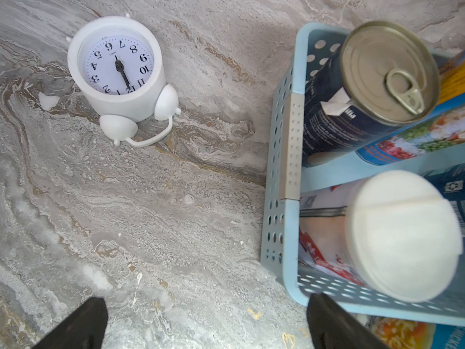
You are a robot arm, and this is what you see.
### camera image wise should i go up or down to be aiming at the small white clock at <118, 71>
up

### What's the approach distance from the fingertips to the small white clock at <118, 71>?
172mm

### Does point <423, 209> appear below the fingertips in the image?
no

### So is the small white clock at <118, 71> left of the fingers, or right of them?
left

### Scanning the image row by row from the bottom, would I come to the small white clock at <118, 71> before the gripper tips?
no

